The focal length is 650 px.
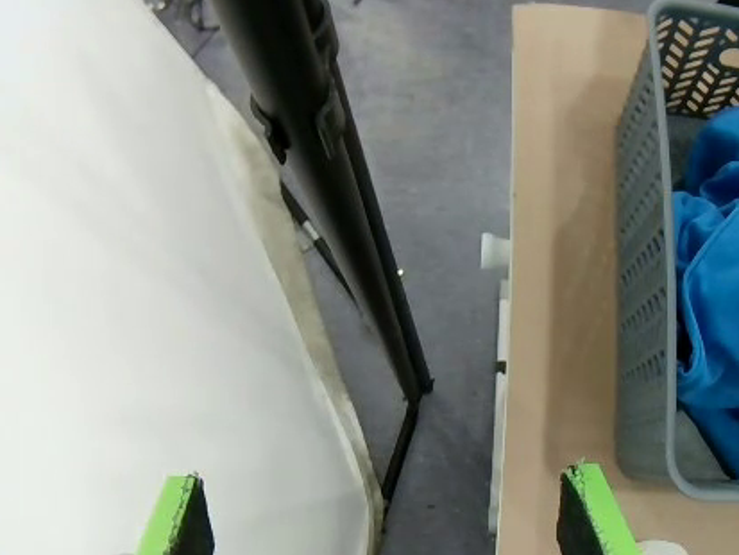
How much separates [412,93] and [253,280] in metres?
0.66

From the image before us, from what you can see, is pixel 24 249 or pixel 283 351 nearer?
pixel 24 249

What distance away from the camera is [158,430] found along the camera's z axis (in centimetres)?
54.9

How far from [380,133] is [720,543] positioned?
125.2cm

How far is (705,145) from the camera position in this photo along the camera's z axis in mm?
394

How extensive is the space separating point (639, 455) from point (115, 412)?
0.39 metres

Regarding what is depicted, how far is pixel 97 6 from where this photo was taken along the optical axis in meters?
0.91

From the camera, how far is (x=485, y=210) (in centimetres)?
141.0

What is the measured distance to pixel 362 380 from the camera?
1334 mm

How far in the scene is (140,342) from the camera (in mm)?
592

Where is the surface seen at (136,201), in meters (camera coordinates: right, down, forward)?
(-0.283, -0.093, 0.753)

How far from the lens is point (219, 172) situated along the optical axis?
4.132ft

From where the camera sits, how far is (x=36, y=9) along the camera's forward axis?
66.3 cm

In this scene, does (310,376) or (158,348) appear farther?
(310,376)

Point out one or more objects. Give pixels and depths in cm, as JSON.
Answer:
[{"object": "white panel", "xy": [47, 264], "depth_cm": 48.8}, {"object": "black pole", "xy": [305, 136], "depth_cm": 23.4}]

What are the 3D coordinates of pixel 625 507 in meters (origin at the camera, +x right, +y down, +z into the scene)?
(0.170, 0.154, 0.394)

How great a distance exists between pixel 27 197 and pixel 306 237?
936 millimetres
